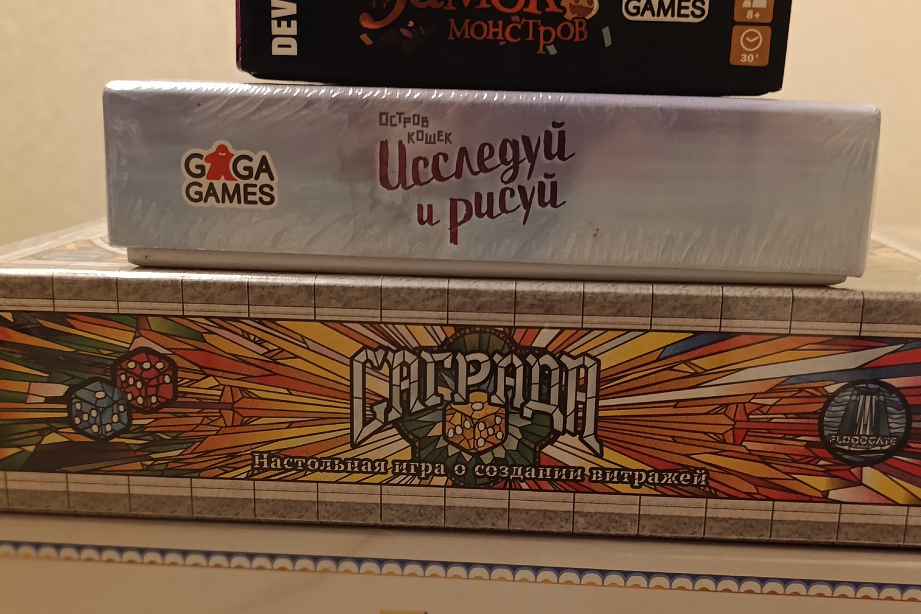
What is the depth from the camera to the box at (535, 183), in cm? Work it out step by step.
Opposite edges: (107, 173), (872, 197)
Real size across the line of sight ≈ 23.9 cm
Size in pixels = √((872 - 107)² + (197 - 173)²) = 765 px
Focal length ≈ 1050 px
Depth = focal length · real size / size in pixels = 1050 · 23.9 / 765 = 32.8 cm
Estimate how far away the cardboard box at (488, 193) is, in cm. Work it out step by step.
Opposite edges: (108, 174), (873, 193)
Real size across the line of sight ≈ 23.9 cm
Size in pixels = √((873 - 108)² + (193 - 174)²) = 765 px
Depth = focal length · real size / size in pixels = 1050 · 23.9 / 765 = 32.8 cm
